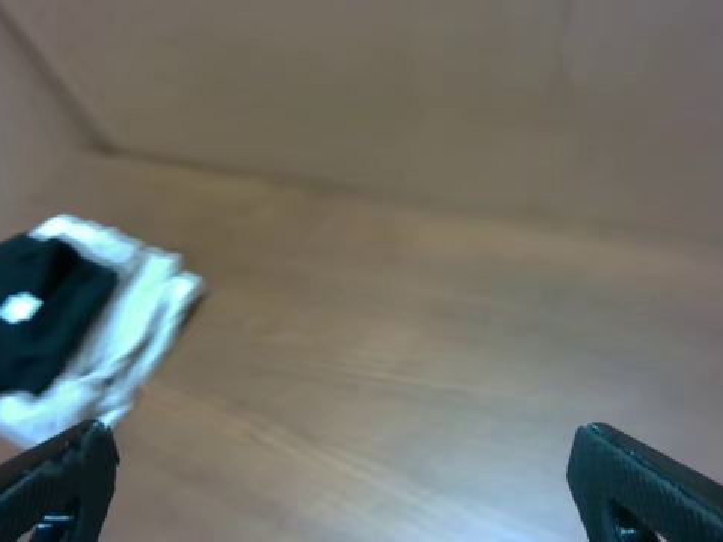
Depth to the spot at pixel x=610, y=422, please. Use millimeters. about 489 mm
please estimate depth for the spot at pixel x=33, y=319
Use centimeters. about 54.3 cm
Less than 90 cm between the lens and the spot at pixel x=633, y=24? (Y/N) Y
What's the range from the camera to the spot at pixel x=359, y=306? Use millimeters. about 632 mm
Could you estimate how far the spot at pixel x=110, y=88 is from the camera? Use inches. about 32.1 in
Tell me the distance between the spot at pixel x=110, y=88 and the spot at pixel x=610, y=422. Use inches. about 34.7 in
